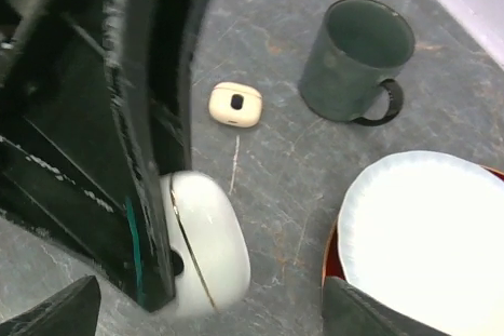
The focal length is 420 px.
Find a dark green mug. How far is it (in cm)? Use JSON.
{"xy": [363, 46], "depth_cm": 44.4}
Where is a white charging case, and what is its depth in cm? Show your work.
Position in the image: (204, 230)
Edges: (205, 175), (205, 314)
Size in pixels = 314 - 175 = 139 px
Physical size ≈ 5.0 cm
Distance from the camera = focal length · physical size / size in pixels = 420 · 5.0 / 139 = 15.1 cm
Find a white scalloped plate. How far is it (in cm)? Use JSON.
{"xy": [439, 239], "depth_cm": 39.5}
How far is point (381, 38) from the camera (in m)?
0.425
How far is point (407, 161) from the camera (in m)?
0.395
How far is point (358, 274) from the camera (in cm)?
34.3
